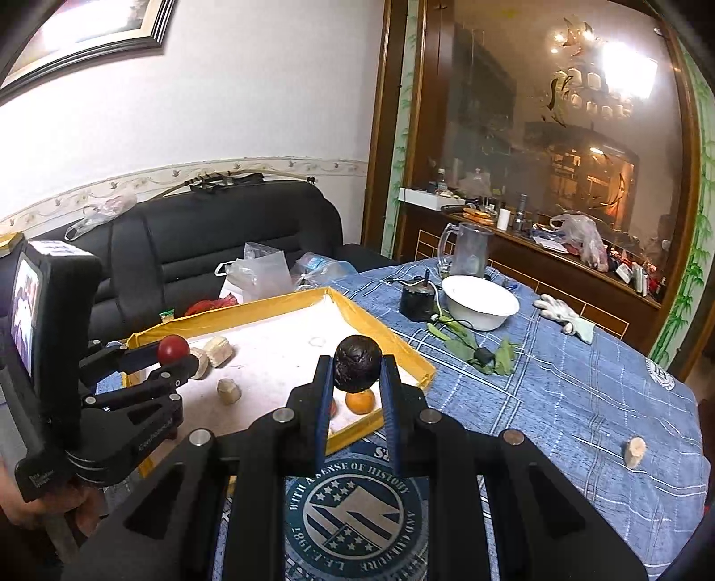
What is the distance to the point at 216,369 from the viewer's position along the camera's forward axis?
0.974 ft

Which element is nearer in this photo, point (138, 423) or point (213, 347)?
point (138, 423)

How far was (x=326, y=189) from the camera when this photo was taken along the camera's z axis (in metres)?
1.455

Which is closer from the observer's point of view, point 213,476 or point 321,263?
point 213,476

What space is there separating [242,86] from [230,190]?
1.756 feet

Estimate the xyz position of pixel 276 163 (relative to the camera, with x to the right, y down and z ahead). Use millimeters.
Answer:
(-381, -646, 1206)

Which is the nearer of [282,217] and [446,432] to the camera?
[446,432]

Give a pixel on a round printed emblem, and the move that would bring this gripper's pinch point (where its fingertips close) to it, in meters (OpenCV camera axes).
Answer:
(355, 514), offset (0.000, 0.144, 0.045)

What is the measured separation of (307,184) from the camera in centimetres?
119.3

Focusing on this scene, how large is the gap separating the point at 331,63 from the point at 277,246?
1.089 metres

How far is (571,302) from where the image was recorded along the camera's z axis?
0.710 meters

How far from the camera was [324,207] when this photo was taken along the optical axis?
4.107 ft

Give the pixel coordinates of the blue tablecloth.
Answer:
(580, 402)

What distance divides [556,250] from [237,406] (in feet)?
3.226

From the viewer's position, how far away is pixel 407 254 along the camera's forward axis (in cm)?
128.3

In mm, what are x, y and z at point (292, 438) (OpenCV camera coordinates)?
(-17, 40, 68)

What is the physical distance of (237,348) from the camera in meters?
0.337

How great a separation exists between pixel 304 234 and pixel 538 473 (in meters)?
1.228

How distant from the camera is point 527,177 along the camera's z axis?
2.881ft
